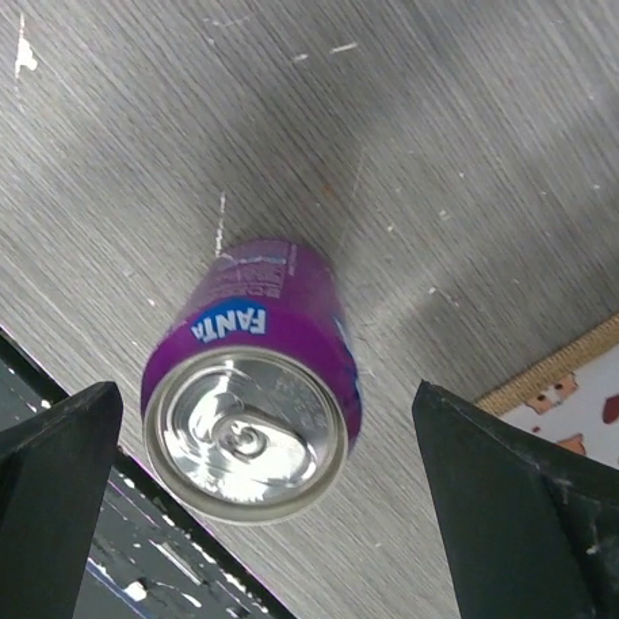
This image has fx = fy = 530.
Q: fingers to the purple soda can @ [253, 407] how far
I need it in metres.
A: 0.014 metres
